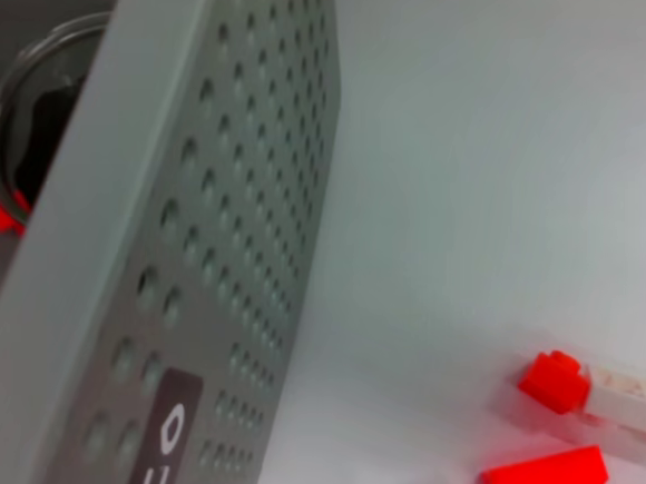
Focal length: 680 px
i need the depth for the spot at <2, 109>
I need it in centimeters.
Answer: around 20.0 cm
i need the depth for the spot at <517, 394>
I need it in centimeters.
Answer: around 20.8 cm
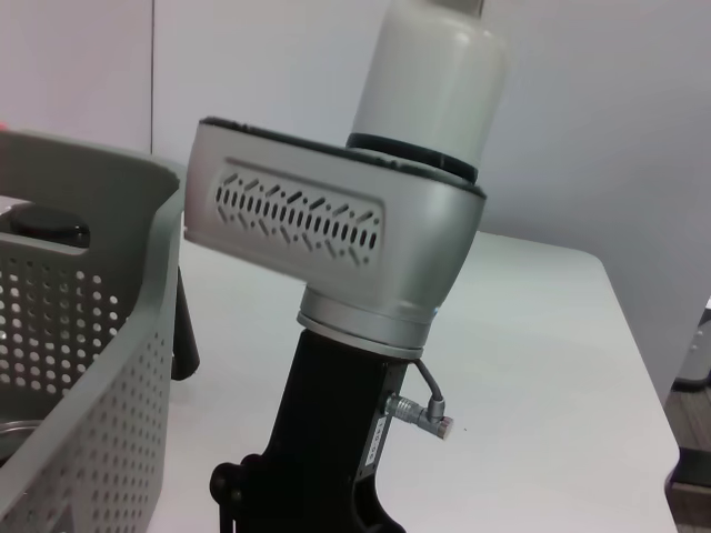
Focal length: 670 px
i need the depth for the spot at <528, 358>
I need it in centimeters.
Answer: around 59.3 cm
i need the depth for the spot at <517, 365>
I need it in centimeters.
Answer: around 57.9 cm
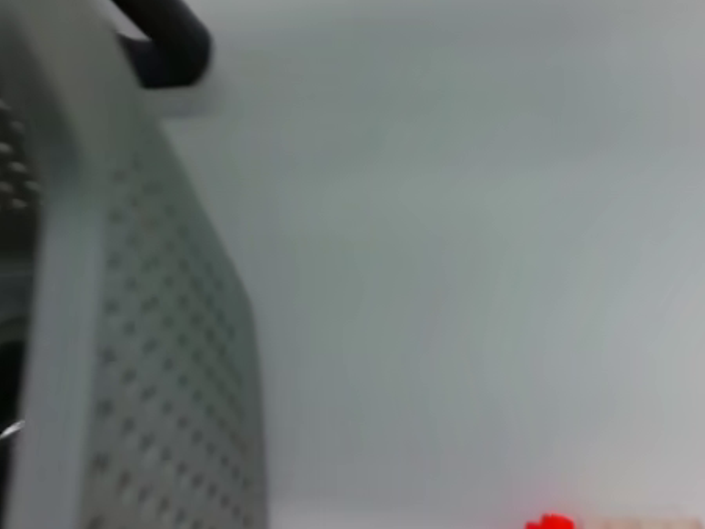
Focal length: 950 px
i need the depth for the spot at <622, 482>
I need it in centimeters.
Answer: around 27.5 cm
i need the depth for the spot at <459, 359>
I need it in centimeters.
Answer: around 29.9 cm
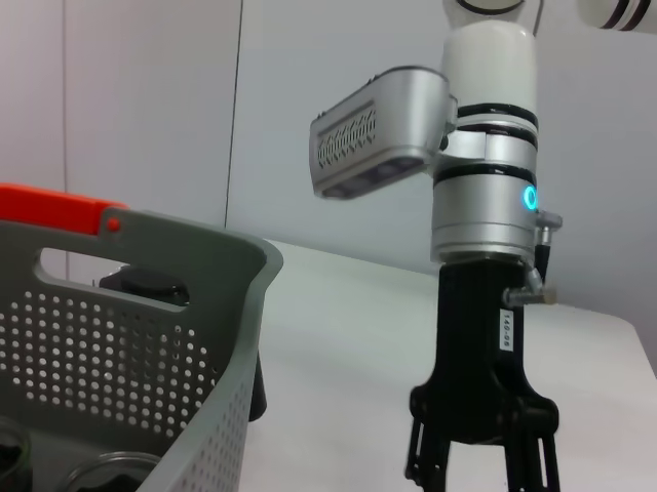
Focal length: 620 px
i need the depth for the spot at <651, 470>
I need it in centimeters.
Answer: around 53.0 cm
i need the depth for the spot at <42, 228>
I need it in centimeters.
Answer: around 41.6 cm
